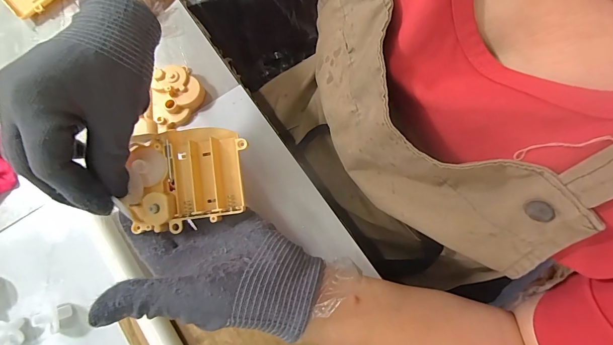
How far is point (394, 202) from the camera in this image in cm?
25.2

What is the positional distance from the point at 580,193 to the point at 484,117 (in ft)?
0.190

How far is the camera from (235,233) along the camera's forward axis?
238mm

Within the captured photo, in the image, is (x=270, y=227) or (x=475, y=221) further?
(x=270, y=227)

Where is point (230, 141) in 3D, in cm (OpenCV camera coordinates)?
(-5.7, -2.3, 25.4)

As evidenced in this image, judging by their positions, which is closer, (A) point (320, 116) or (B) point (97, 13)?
(B) point (97, 13)

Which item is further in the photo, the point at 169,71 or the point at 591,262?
the point at 169,71

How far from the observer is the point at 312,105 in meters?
0.427

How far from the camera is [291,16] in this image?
54.9cm

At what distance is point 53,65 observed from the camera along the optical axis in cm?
18.4

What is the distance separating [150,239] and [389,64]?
20.5cm

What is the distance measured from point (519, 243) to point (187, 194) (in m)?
0.222

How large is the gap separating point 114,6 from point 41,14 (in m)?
0.238

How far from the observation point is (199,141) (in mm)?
257

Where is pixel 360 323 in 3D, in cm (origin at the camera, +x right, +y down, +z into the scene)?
(3.5, 9.8, 22.0)

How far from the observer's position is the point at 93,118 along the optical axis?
204mm

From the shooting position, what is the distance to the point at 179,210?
0.247 metres

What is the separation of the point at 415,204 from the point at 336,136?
3.04 inches

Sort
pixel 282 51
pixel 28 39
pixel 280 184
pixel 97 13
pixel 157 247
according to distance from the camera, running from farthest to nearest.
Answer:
pixel 282 51
pixel 28 39
pixel 280 184
pixel 157 247
pixel 97 13

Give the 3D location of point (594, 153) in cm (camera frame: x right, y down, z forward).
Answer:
(13.4, -0.9, 15.9)

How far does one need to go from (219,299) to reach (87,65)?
0.502ft

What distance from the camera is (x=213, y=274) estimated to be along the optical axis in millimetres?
202

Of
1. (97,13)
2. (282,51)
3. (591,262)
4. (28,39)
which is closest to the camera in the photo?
(591,262)
